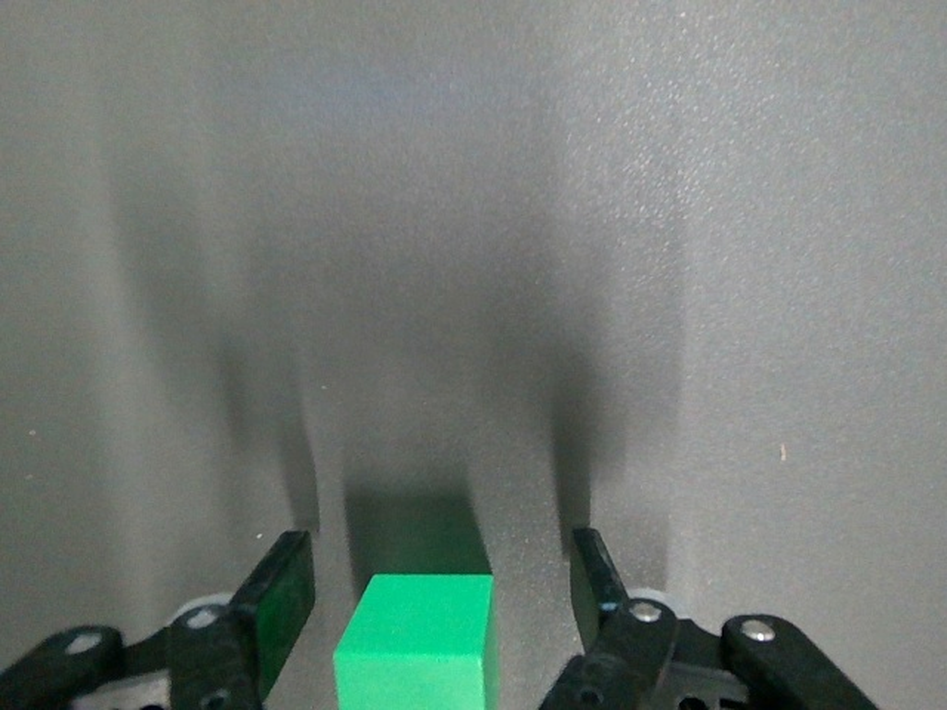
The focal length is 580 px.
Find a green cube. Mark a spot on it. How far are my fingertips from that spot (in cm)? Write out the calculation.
Where the fingertips would meet: pixel (442, 578), depth ≈ 16.4 cm
Green cube: pixel (415, 648), depth ≈ 13.0 cm
Ahead = object depth - fingertip depth = 13.0 - 16.4 = -3.4 cm
Right of the fingertips ≈ -0.4 cm
Down from the fingertips ≈ 0.3 cm
Distance = √(ahead² + right² + down²) = √((-3.4)² + (-0.4)² + 0.3²) = 3.4 cm
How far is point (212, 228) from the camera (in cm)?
15.0
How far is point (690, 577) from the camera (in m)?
0.156
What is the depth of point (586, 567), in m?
0.132
